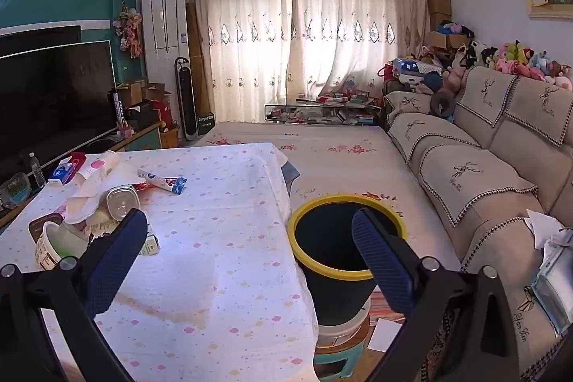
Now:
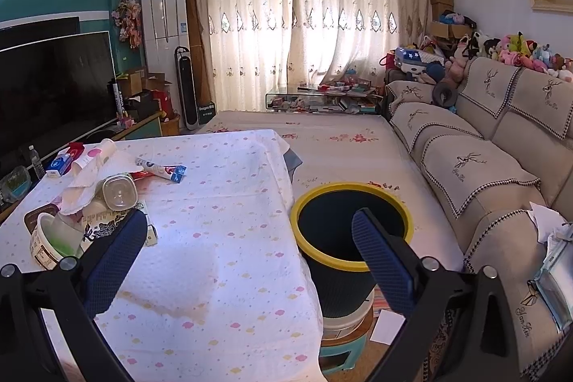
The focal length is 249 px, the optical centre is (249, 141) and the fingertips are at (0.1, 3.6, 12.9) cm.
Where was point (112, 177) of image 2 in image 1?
[116, 189]
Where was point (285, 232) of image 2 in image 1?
[282, 242]
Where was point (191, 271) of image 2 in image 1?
[191, 279]
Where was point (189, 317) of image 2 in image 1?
[190, 323]
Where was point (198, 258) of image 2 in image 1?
[198, 267]
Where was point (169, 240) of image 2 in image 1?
[170, 249]
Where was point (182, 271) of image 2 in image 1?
[183, 279]
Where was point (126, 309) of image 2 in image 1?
[129, 314]
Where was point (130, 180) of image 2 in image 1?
[133, 192]
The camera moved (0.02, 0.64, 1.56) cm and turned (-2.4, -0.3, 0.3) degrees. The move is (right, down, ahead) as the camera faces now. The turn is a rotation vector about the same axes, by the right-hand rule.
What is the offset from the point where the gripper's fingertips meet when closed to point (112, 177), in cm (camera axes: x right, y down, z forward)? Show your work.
Match in image 1: (116, 189)
Lens distortion: too large to triangulate
Depth ≈ 31.1 cm
Right of the camera ≈ -19.3 cm
Down from the camera ≈ 5.1 cm
Offset = (right, down, depth) − fingertips = (-19.3, 5.1, 31.1) − (0.1, 3.6, 12.9) = (-19.4, 1.5, 18.2) cm
Would closing now pinch that exact spot? no
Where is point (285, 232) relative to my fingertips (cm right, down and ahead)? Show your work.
Match in image 1: (282, 242)
Lens distortion: small
Corrected for the turn = (282, 242) rotated by (2.4, 0.3, -0.3) degrees = (283, 230)
Disparity in x = 283 − 285 = -2 px, too small to triangulate
Depth ≈ 33.1 cm
Right of the camera ≈ 5.2 cm
Down from the camera ≈ 12.7 cm
Offset = (right, down, depth) − fingertips = (5.2, 12.7, 33.1) − (0.1, 3.6, 12.9) = (5.1, 9.1, 20.2) cm
Would closing now pinch that exact spot? no
